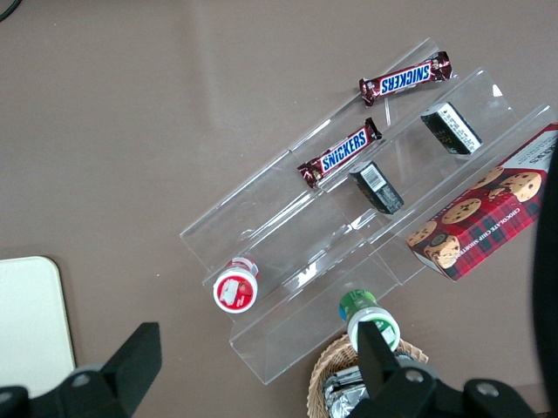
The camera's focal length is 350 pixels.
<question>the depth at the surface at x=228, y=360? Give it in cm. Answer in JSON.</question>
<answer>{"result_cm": 61.5}</answer>
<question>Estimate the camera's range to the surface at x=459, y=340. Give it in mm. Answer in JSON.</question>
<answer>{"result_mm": 621}</answer>
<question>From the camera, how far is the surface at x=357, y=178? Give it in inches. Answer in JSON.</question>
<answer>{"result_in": 17.3}</answer>
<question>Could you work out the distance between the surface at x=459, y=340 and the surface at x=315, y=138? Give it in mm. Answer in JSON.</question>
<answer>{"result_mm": 441}</answer>
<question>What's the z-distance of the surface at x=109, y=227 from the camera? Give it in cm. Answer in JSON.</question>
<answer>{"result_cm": 58.7}</answer>
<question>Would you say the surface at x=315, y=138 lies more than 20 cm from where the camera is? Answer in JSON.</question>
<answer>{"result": true}</answer>
